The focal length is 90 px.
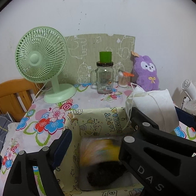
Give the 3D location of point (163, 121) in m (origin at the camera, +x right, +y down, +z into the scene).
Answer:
(0.083, 0.028, 0.093)

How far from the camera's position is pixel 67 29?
0.36 metres

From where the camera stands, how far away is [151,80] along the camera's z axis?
391 millimetres

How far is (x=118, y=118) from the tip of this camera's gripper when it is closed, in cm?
6.7

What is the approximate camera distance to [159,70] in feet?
1.66

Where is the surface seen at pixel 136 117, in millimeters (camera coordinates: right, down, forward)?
(43, 21, 95)

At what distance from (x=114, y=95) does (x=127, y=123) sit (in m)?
0.23

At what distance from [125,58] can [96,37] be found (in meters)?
0.20

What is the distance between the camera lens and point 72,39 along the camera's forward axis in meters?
0.40

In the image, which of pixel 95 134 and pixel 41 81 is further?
pixel 41 81

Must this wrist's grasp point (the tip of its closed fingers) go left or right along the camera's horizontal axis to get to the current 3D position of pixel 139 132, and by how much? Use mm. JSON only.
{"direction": "right", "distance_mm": 31}

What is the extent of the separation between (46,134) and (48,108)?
0.14 metres

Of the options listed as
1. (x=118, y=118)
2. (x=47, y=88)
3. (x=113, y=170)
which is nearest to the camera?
(x=113, y=170)

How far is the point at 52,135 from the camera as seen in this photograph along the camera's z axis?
23.2 centimetres

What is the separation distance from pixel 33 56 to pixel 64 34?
25.4 centimetres

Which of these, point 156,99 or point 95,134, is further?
point 95,134

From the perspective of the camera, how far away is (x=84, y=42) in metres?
0.42

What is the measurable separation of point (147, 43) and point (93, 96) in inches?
17.18

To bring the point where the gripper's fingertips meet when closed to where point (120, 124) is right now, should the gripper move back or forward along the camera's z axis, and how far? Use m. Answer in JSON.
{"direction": "forward", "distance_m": 0.062}

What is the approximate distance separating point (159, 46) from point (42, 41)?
0.60 metres

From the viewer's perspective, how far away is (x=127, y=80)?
1.484ft

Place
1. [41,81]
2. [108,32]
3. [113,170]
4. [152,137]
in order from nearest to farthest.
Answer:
[152,137] < [113,170] < [41,81] < [108,32]

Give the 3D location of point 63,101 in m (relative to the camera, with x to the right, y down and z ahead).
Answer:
(-0.148, 0.012, 0.384)

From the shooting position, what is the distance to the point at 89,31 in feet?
1.25

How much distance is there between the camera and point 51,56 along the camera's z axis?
0.815 ft

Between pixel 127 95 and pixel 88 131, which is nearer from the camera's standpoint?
pixel 88 131

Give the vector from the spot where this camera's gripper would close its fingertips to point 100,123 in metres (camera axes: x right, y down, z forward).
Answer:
(0.000, 0.007, 0.058)
